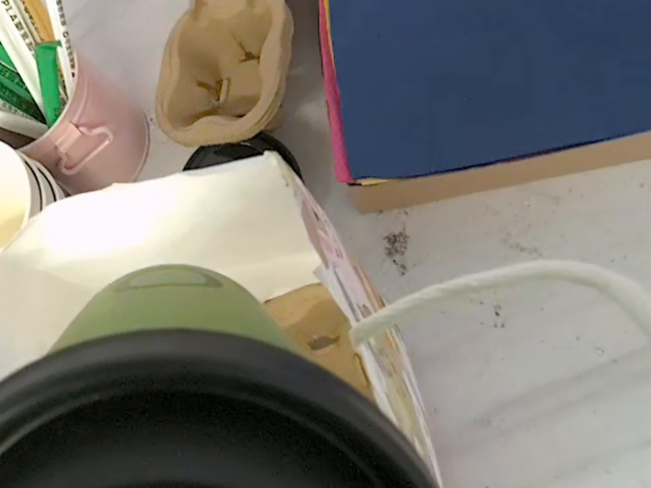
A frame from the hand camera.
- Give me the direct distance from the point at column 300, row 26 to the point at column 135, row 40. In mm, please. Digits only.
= 143
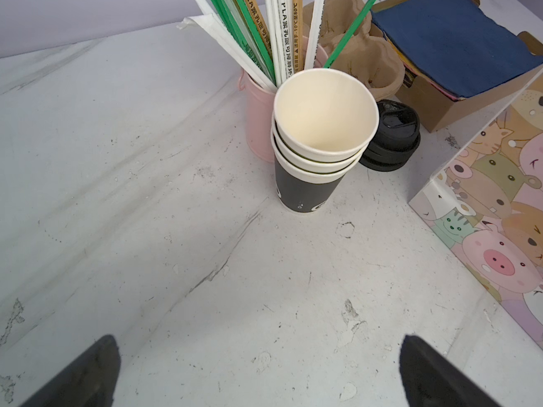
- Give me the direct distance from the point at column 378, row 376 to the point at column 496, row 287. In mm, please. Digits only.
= 158
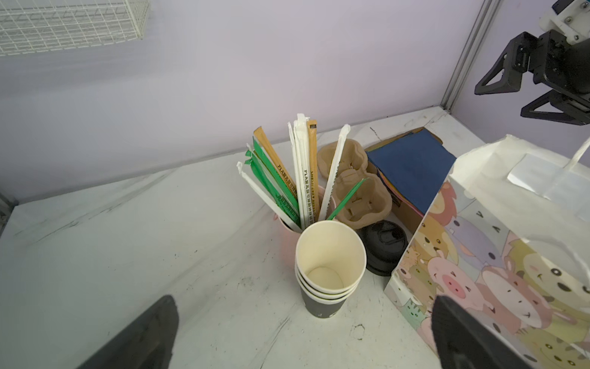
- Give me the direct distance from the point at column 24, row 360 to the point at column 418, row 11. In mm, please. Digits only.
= 934
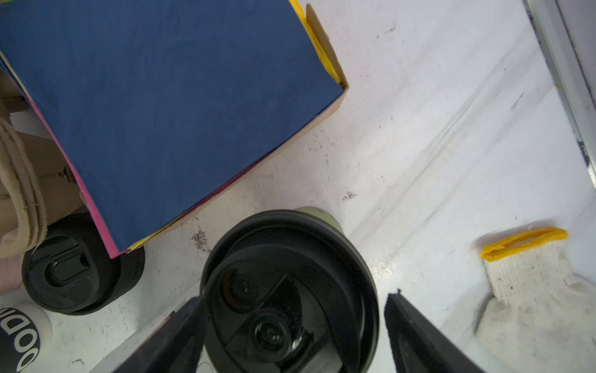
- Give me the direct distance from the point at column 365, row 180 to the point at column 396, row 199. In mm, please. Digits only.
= 33
